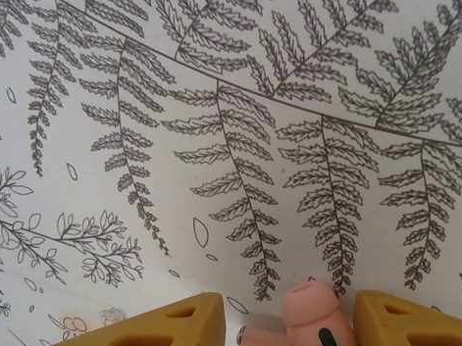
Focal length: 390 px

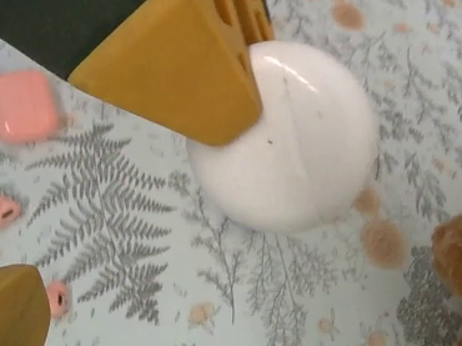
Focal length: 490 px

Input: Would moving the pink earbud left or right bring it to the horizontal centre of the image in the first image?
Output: Left.
